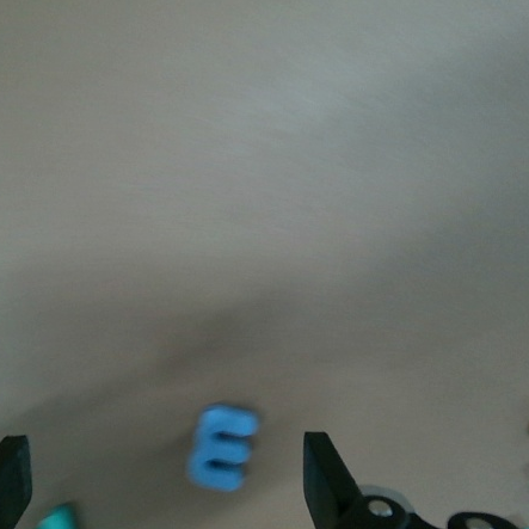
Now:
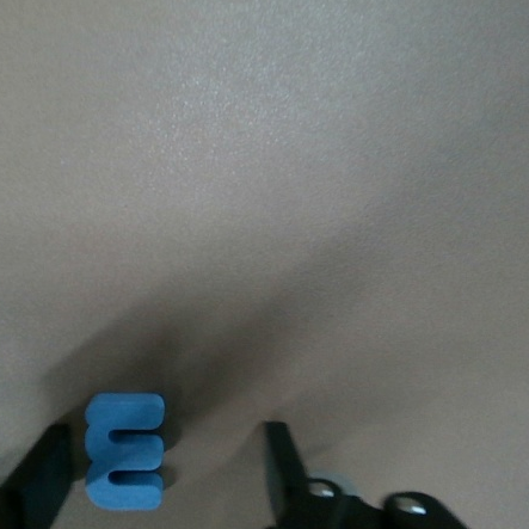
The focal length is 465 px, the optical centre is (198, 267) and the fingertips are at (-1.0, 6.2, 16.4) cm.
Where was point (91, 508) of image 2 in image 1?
[185, 483]
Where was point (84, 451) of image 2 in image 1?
[190, 442]
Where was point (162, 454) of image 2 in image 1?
[248, 453]
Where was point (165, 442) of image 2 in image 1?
[251, 445]
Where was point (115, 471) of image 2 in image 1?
[211, 460]
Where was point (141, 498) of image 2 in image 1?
[224, 482]
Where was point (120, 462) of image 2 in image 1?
[216, 454]
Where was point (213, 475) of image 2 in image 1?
[280, 473]
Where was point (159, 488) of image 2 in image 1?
[239, 476]
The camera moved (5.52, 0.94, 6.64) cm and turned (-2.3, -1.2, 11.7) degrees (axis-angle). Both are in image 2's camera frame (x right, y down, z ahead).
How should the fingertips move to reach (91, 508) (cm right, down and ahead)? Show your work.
Match in image 1: (185, 483)
Lens distortion: small
With the camera's turn undone = (185, 483) rotated by (2.3, 1.2, -11.7) degrees = (236, 458)
Parallax in x = 236 - 91 = 145 px
Pixels from centre = 236 - 198 = 38 px
Depth = (focal length * move right - pixels from centre * move ahead) / parallax = (465 * 5.52 - 38 * 6.64) / 145 = (2566.8 - 252.32) / 145 = 2314.48 / 145 = 16.0 cm
Right of the camera = (x - centre x) * depth / focal length = (91 - 198) * 16.0 / 465 = -3.7 cm
Down from the camera = (y - centre y) * depth / focal length = (508 - 267) * 16.0 / 465 = 8.3 cm
Offset = (right, down, depth) - fingertips = (-3.7, 8.3, 16.0) - (-1.0, 6.2, 16.4) = (-2.7, 2.1, -0.4) cm
Between the fingers? no
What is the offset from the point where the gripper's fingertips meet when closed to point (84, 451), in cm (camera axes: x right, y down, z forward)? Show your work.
Match in image 1: (190, 442)
Lens distortion: small
With the camera's turn undone = (190, 442) rotated by (2.3, 1.2, -11.7) degrees = (233, 418)
Parallax in x = 233 - 84 = 149 px
Pixels from centre = 233 - 198 = 35 px
Depth = (focal length * move right - pixels from centre * move ahead) / parallax = (465 * 5.52 - 35 * 6.64) / 149 = (2566.8 - 232.4) / 149 = 2334.4 / 149 = 15.7 cm
Right of the camera = (x - centre x) * depth / focal length = (84 - 198) * 15.7 / 465 = -3.8 cm
Down from the camera = (y - centre y) * depth / focal length = (451 - 267) * 15.7 / 465 = 6.2 cm
Offset = (right, down, depth) - fingertips = (-3.8, 6.2, 15.7) - (-1.0, 6.2, 16.4) = (-2.8, 0.0, -0.7) cm
Between the fingers? maybe
